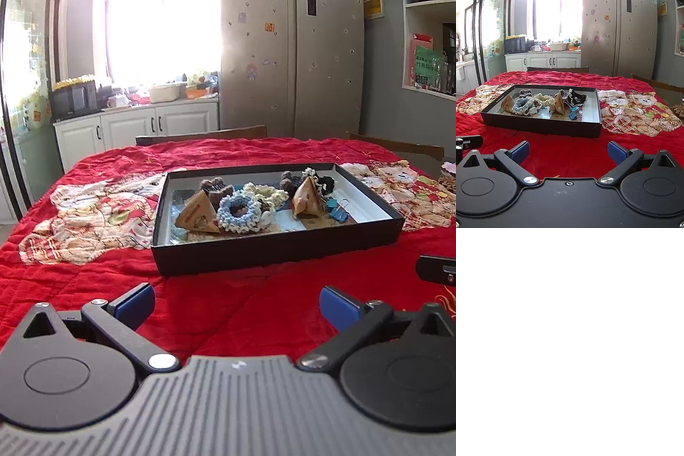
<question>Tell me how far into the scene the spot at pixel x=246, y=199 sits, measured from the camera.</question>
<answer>about 350 mm</answer>
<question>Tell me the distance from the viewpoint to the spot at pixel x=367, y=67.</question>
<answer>about 1301 mm</answer>
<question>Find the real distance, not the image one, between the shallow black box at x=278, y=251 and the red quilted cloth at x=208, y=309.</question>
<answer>about 100 mm</answer>
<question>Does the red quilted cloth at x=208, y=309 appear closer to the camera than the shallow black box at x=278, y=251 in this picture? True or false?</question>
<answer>true</answer>
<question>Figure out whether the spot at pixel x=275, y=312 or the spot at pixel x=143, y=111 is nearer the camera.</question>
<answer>the spot at pixel x=275, y=312</answer>
